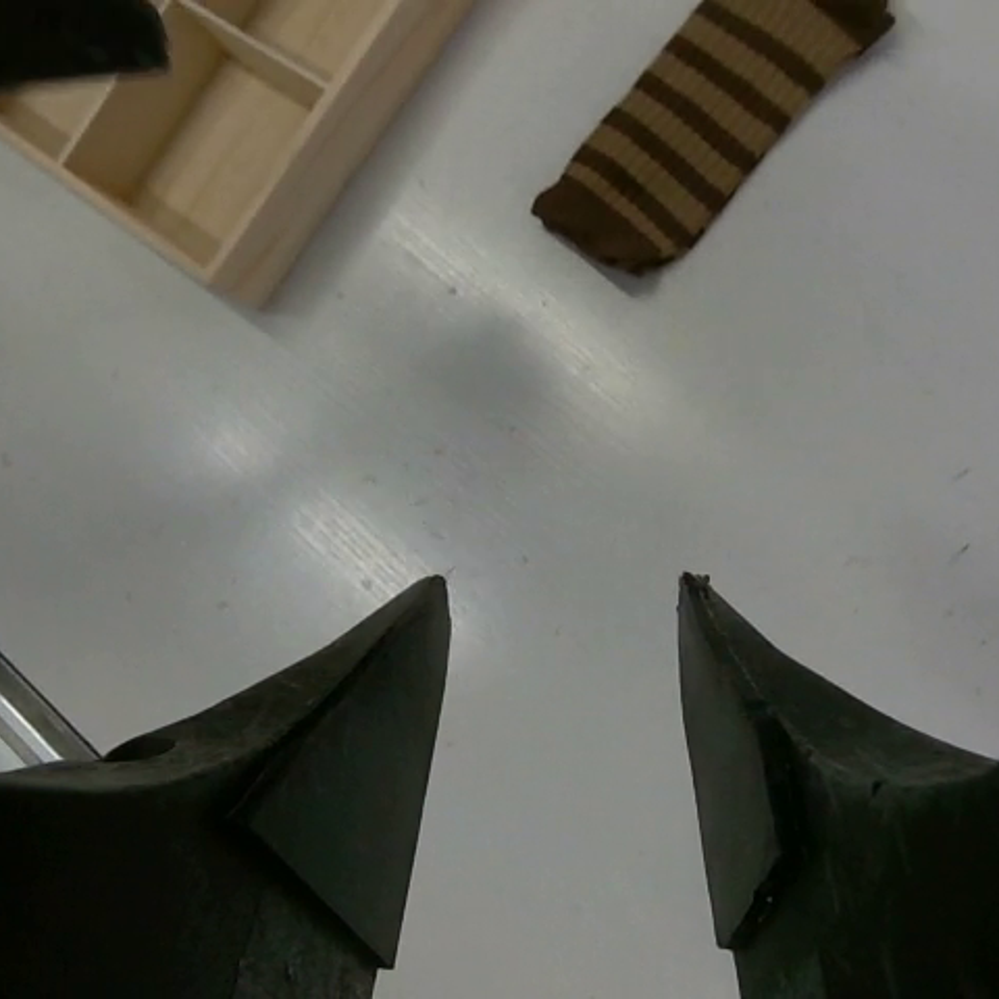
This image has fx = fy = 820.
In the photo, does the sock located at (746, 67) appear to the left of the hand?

No

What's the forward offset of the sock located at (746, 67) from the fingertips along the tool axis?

34.5 centimetres

